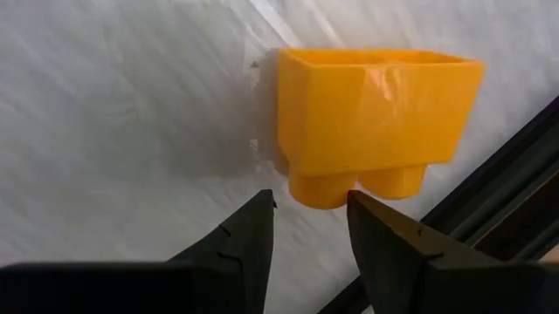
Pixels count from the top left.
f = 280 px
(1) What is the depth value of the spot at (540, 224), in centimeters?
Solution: 17.2 centimeters
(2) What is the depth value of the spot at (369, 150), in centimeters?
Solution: 9.7 centimeters
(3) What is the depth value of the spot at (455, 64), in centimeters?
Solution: 9.1 centimeters
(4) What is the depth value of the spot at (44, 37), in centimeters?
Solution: 9.3 centimeters
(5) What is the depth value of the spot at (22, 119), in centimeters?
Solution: 9.9 centimeters
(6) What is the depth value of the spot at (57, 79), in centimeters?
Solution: 9.8 centimeters
